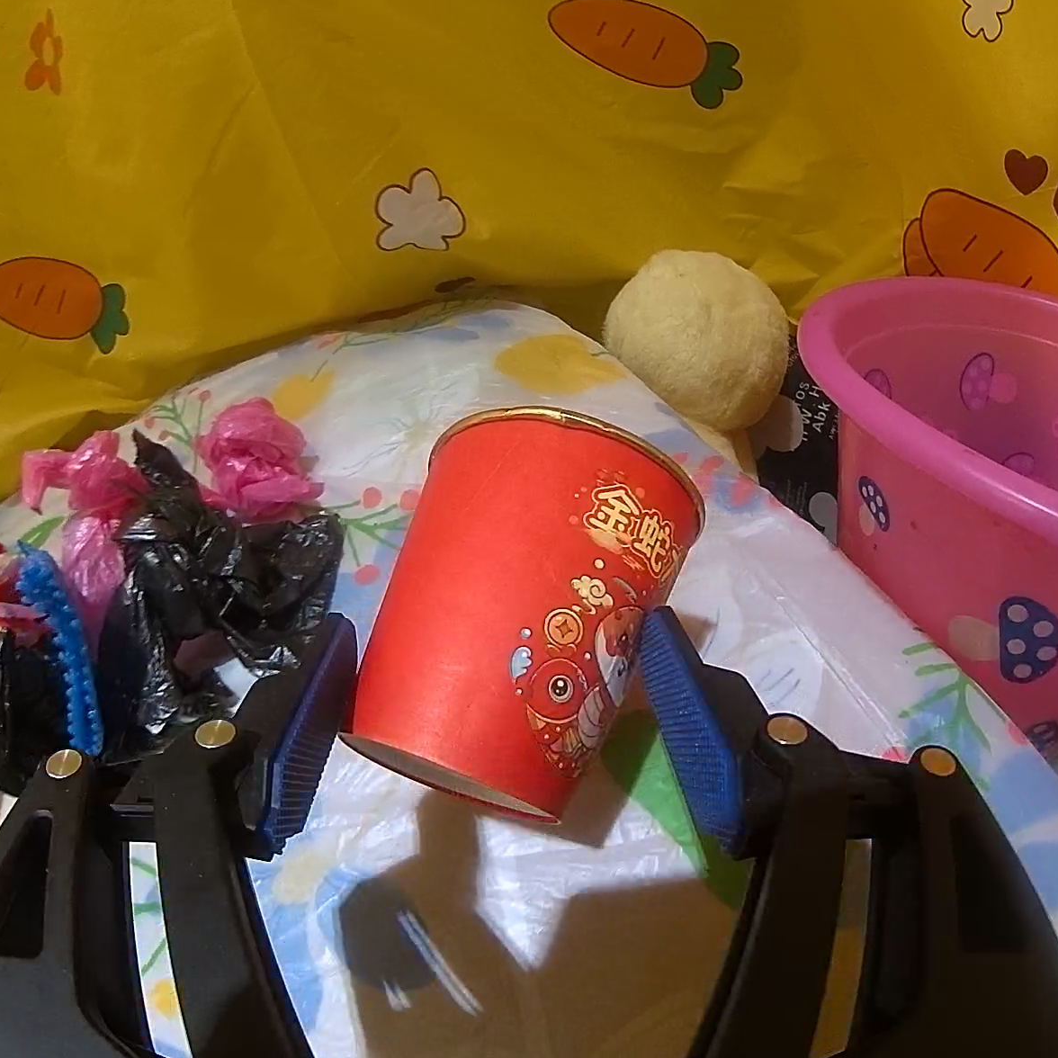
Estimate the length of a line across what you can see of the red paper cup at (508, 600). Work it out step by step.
True span ≈ 5.6 cm
Edges: (398, 554), (634, 654)
Span in the image = √((634 - 398)² + (654 - 554)²) = 256 px
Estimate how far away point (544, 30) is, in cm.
33.8
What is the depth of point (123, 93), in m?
0.25
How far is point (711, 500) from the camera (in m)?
0.22
